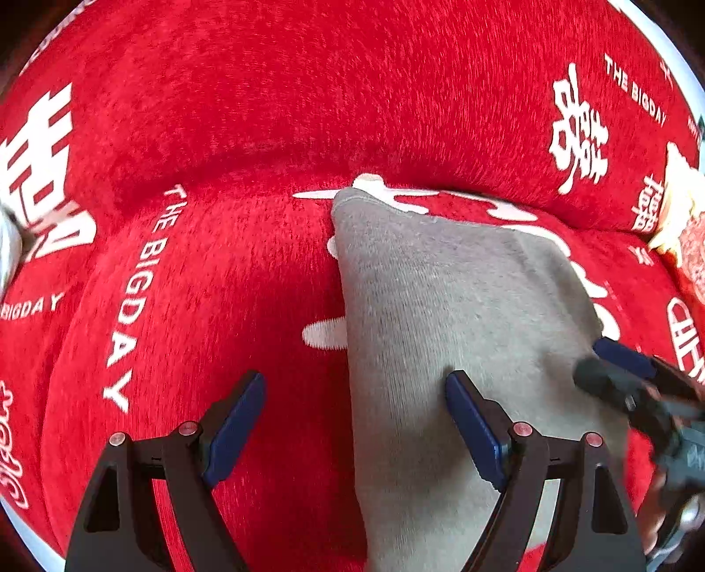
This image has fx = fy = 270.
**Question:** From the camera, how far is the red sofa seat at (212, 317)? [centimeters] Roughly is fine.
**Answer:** 19 centimeters

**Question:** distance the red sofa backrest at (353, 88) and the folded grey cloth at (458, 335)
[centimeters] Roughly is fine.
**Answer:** 23 centimeters

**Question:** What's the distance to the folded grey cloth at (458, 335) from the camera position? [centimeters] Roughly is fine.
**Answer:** 14 centimeters

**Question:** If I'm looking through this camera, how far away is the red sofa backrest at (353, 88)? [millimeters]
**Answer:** 199 millimeters

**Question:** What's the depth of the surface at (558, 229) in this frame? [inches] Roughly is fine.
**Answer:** 13 inches

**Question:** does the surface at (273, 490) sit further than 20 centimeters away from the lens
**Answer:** no

